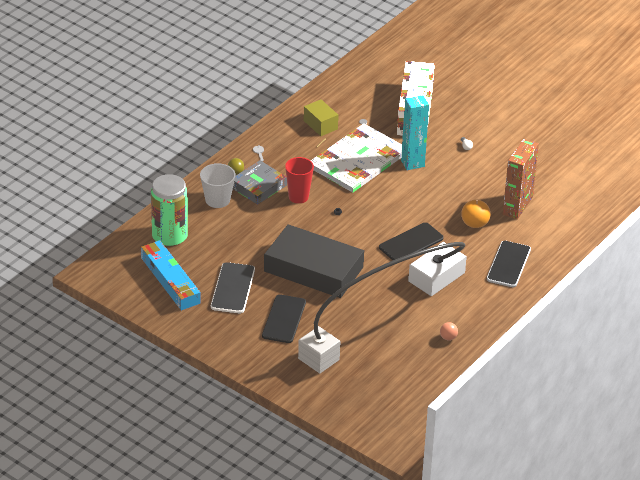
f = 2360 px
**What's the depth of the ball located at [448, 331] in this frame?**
5.18 m

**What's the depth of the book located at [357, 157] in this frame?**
5.65 m

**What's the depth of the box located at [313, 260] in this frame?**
5.31 m

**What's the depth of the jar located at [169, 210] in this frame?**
5.34 m

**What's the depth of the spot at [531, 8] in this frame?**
6.16 m

